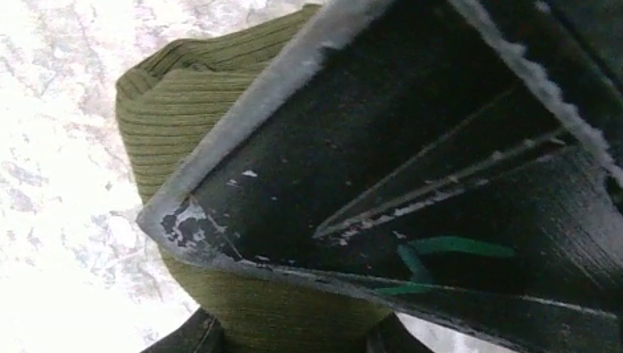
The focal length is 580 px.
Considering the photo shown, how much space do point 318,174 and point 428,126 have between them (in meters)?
0.017

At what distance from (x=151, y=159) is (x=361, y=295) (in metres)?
0.044

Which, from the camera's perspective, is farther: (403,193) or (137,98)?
(137,98)

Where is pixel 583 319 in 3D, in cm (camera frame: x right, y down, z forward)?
(4.1, 2.1, 8.4)

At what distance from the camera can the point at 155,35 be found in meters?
0.125

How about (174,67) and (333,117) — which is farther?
(174,67)

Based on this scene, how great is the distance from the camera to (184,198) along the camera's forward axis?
0.091 metres

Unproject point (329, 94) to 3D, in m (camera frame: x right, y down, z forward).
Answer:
(0.002, -0.009, 0.065)

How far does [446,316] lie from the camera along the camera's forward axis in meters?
0.088

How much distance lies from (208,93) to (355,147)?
3.3 cm

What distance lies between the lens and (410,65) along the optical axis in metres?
0.060

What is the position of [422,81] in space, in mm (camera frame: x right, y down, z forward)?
(12, -10, 61)

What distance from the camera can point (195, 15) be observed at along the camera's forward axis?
0.403 ft

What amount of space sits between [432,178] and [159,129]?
0.050 meters

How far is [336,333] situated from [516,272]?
35mm

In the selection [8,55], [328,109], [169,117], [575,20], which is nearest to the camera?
[575,20]

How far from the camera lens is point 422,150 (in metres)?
0.071

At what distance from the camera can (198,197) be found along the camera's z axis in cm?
8.9

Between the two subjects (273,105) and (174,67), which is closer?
(273,105)

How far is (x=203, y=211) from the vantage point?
0.299 ft

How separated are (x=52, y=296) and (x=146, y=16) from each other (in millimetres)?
79

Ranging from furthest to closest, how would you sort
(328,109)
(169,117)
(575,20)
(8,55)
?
(8,55) > (169,117) > (328,109) > (575,20)

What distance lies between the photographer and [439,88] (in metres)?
0.062
